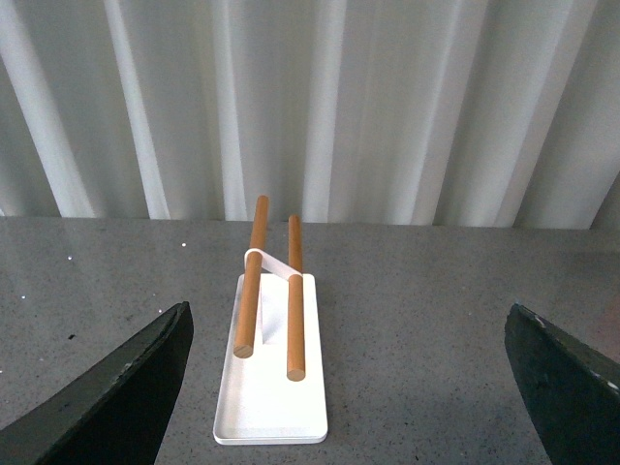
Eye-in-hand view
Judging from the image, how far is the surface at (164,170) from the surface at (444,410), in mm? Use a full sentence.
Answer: distance from the surface at (164,170) to the surface at (444,410) is roughly 536 mm
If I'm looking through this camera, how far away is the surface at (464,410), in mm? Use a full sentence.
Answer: Relative to the camera, the surface at (464,410) sits at a depth of 393 mm.
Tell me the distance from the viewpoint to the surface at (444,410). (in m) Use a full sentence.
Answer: Relative to the camera, the surface at (444,410) sits at a depth of 0.392 m.
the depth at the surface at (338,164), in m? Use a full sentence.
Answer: The camera sees the surface at (338,164) at a depth of 0.652 m.
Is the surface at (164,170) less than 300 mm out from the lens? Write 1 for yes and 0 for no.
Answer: 0
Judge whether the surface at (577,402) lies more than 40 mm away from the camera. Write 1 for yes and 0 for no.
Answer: 1
